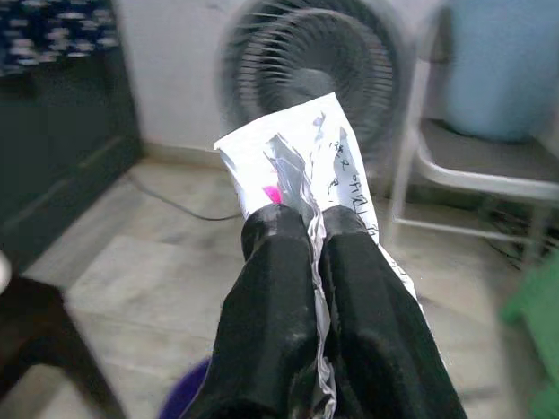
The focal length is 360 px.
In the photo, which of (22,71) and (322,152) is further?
(22,71)

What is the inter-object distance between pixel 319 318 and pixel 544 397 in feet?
3.224

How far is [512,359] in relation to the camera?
865mm

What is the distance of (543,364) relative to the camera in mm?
858

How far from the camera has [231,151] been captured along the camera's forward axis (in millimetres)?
107

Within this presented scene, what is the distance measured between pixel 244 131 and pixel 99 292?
3.380 feet

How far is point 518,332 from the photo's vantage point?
91.2cm

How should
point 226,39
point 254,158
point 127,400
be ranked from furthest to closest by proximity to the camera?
point 127,400 → point 226,39 → point 254,158

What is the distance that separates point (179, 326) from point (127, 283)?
21.7cm

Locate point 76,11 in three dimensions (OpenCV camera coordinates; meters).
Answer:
(-0.533, -0.521, 0.949)

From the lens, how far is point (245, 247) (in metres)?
0.092

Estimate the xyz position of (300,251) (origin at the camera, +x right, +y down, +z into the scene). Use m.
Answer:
(0.004, 0.008, 0.072)

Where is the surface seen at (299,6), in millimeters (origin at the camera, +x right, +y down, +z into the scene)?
(23, -241, 431)

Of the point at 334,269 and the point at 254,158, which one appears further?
the point at 254,158

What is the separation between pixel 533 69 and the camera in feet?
2.916

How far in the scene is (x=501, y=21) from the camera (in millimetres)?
877

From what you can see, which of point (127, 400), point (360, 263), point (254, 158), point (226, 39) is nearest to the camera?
point (360, 263)

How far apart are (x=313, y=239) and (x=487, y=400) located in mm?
934

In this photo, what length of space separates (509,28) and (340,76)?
690mm

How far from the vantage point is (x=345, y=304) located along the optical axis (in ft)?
0.206

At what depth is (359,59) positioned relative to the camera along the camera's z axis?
1.449 feet

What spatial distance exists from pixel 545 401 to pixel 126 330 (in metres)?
0.949

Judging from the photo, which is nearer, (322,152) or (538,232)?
(322,152)
